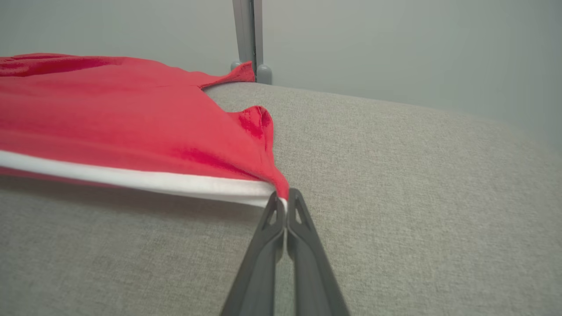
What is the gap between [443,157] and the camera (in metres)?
0.20

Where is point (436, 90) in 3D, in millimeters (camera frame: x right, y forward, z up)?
(373, 511, 205)

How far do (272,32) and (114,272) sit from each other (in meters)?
0.53

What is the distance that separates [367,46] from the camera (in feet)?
1.54

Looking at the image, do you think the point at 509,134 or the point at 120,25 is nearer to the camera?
the point at 509,134

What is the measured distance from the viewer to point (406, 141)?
20.9cm

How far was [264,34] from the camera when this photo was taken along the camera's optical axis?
49.3 centimetres

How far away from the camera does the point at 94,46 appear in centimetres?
58.6

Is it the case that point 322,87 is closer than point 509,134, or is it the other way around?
point 509,134

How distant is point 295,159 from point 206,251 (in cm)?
9.7

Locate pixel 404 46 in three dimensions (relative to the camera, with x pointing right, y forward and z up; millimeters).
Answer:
(263, 455, 276)

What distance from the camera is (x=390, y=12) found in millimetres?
414

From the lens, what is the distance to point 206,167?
134mm

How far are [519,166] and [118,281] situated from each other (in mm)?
334

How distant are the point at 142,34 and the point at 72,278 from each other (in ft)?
2.10

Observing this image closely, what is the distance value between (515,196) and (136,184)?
28.3 cm

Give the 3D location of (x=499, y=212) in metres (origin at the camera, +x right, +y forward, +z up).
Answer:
(0.168, 0.160, -0.029)

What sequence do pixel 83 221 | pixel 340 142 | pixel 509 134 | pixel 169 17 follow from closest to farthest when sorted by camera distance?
pixel 83 221 < pixel 340 142 < pixel 509 134 < pixel 169 17

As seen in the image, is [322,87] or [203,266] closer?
[203,266]

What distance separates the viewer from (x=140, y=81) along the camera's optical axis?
0.21 meters

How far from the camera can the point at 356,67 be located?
0.51m

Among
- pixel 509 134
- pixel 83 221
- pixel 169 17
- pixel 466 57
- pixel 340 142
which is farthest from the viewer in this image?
pixel 169 17

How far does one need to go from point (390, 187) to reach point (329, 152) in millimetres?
56
